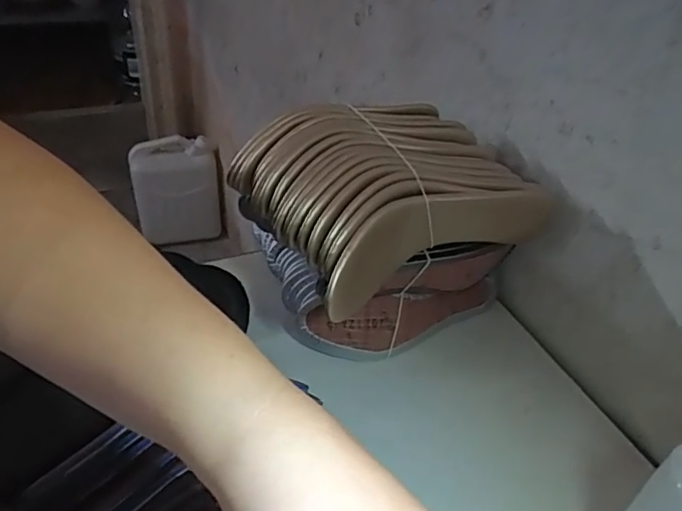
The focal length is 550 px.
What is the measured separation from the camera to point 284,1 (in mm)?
1015

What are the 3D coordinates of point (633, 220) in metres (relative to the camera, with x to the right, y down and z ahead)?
(0.230, -0.027, 0.430)

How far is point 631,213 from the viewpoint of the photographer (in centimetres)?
42.8

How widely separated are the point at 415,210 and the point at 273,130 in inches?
6.43

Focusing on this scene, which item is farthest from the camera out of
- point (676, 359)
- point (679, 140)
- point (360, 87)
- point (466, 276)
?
point (360, 87)

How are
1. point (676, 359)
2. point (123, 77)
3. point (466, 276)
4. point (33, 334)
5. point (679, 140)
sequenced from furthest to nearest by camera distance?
1. point (123, 77)
2. point (466, 276)
3. point (676, 359)
4. point (679, 140)
5. point (33, 334)

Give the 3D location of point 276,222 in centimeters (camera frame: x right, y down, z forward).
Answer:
(-5.0, -2.6, 42.9)

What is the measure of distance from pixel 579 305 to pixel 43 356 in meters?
0.451

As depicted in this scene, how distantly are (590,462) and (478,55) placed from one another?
397mm

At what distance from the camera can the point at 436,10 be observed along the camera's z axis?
0.598 m

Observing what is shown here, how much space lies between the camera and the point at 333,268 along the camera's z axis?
39.7 centimetres

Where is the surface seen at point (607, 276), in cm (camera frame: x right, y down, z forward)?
(22.8, 1.8, 46.8)

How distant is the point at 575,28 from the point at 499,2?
89mm

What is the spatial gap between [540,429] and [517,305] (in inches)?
5.49

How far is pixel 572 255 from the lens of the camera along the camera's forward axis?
48.7 cm

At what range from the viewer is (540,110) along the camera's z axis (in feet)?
1.622

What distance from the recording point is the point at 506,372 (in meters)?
0.523

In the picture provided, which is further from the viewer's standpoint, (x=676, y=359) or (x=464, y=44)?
(x=464, y=44)

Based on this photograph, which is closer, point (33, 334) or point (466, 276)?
point (33, 334)

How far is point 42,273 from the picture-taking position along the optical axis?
0.658 feet

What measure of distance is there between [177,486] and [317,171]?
0.819ft

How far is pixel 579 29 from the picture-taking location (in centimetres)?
42.5

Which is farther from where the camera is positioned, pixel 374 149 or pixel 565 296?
pixel 565 296
